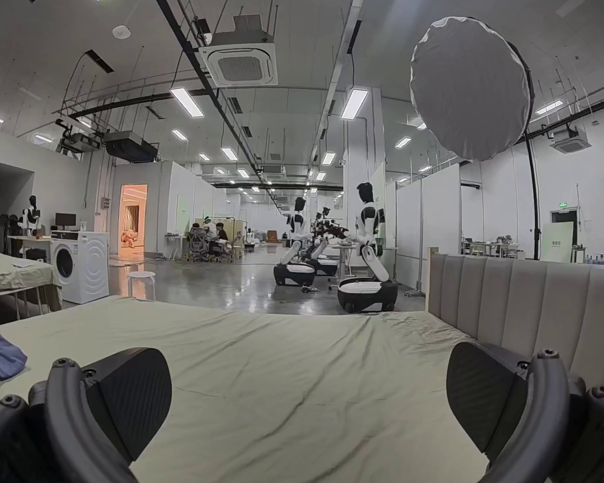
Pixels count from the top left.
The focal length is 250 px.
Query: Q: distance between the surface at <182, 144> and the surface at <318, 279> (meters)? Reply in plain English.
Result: Looks like 7.65 m.
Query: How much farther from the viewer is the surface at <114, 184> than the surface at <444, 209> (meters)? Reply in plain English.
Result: The surface at <114, 184> sits 3.90 m further back.
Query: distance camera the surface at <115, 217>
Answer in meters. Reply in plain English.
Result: The depth is 6.76 m.
